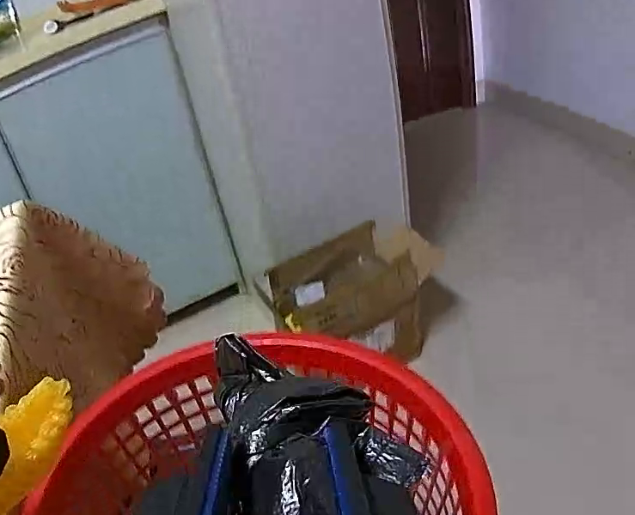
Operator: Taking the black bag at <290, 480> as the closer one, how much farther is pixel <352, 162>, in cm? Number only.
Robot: 90.9
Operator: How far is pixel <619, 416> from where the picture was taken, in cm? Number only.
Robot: 91.0
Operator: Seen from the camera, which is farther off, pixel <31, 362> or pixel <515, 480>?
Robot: pixel <515, 480>
